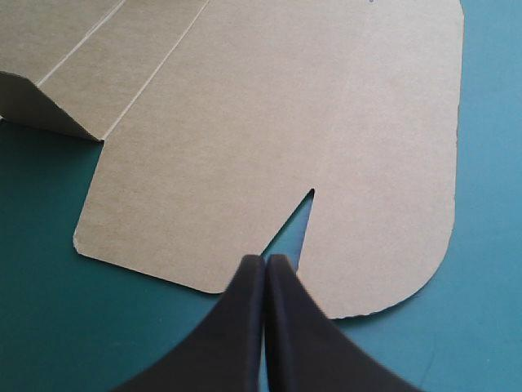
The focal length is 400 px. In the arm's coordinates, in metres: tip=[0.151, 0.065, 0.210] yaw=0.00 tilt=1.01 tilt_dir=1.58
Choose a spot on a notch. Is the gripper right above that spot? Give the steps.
Notch: pixel (303, 224)
Spot straight below the gripper: (264, 375)
Offset right in the image ≈ 0.027 m
Offset up in the image ≈ 0.095 m
Image right, in the arm's axes = (cos(yaw), sin(yaw)) = (cos(0.00), sin(0.00)) = (1.000, 0.000)
Image up, in the arm's axes = (-sin(yaw), cos(yaw)) = (0.000, 1.000)
Move = offset right · image right + offset up · image up = 0.027 · (1.000, 0.000) + 0.095 · (0.000, 1.000) = (0.027, 0.095) m
Goal = tip + move = (0.151, 0.065) + (0.027, 0.095) = (0.178, 0.160) m
Length of the move = √(0.027² + 0.095²) = 0.099 m
Lined up (within 0.02 m)? 0.099 ≥ 0.02, so no
